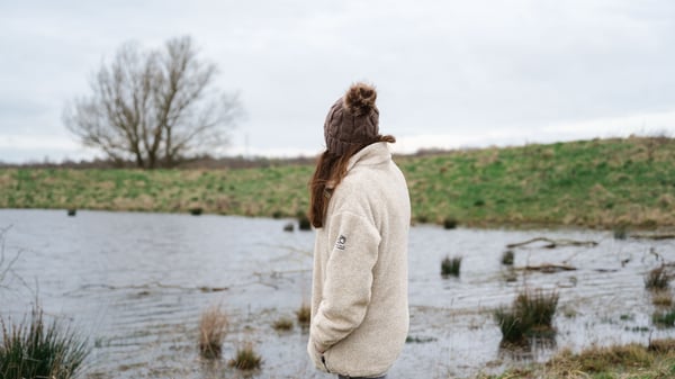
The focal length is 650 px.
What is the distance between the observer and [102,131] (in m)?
40.3

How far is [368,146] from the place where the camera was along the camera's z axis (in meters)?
2.78

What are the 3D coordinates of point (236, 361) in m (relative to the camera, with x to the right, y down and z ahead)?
(-0.98, 1.68, 6.32)

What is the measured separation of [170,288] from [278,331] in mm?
3571

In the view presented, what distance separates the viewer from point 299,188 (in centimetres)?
3069

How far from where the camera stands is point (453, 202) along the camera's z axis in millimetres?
24703

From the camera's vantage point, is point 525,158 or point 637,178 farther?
point 525,158

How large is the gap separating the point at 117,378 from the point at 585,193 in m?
20.2

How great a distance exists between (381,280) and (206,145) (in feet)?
133

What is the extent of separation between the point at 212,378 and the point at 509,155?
24.9m

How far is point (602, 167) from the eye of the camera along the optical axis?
25109 millimetres

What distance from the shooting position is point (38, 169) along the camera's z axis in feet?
119

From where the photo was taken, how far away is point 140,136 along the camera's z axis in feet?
134

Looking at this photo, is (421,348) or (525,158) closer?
(421,348)

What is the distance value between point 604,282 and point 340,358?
29.2ft

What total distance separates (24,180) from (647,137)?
29.6m

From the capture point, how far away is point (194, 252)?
15031 mm

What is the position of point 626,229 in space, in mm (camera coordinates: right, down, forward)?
(8138, 1142, 18297)

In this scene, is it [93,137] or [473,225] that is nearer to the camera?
[473,225]

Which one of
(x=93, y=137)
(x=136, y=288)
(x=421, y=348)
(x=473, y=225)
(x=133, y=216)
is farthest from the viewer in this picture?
(x=93, y=137)

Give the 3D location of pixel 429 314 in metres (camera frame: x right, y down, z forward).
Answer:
(1.23, 1.67, 8.67)

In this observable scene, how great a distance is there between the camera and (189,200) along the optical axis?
2967 cm

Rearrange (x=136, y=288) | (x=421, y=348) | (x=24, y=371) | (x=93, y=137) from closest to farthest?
(x=24, y=371)
(x=421, y=348)
(x=136, y=288)
(x=93, y=137)
